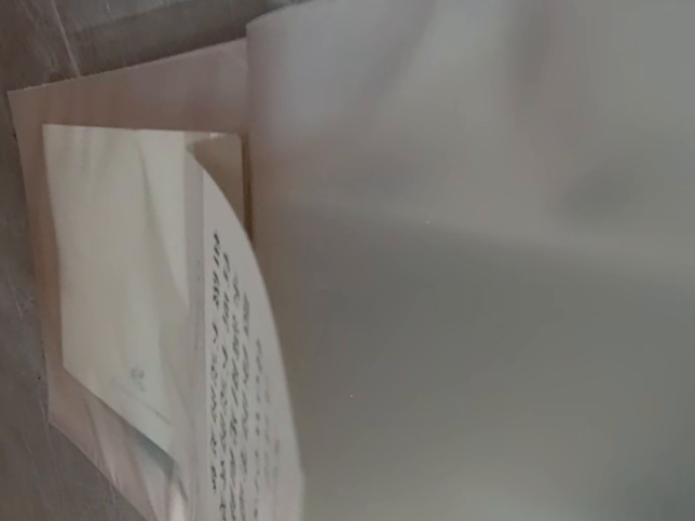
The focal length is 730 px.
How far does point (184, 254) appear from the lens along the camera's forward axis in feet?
0.620

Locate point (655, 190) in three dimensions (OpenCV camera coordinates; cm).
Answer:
(3.5, -0.7, 8.9)

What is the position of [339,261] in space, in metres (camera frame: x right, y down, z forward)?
(-0.002, 0.001, 0.134)

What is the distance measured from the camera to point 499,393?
0.109 metres

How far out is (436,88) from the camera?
11.3cm

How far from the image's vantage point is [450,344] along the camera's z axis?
0.380 ft

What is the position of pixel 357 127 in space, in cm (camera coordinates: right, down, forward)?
(0.1, -2.0, 12.6)

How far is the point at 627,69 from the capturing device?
0.091 m

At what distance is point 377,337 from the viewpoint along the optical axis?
5.06 inches

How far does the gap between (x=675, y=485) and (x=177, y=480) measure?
15.5 centimetres

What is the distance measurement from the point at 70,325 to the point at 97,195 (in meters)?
0.068

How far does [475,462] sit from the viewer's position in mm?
114

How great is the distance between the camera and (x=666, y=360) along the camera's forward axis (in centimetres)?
9.0

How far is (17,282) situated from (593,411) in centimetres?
41.7

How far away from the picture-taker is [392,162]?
0.398 ft

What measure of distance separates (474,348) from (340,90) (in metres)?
0.048

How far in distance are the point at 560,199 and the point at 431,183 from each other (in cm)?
2.3
